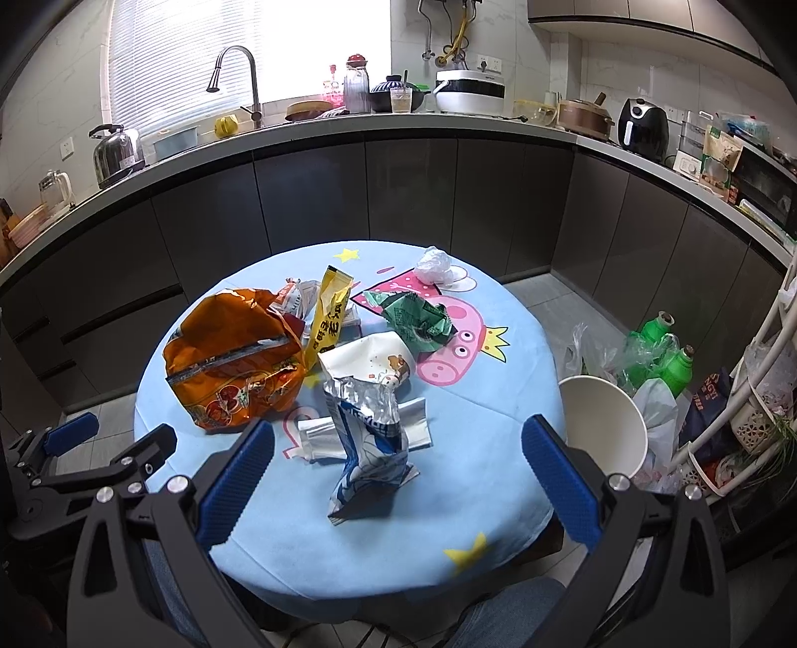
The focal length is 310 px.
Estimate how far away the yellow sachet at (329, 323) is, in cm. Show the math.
Physical size ~ 3.4 cm
Opposite edges: (312, 319), (341, 327)
Size in the image = sqrt((341 - 312)**2 + (327 - 319)**2) = 30 px
Distance from the camera = focal length * physical size / size in the image = 310 * 3.4 / 30 = 35.1 cm
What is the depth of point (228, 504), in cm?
7.0
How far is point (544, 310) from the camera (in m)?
1.324
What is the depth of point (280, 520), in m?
0.210
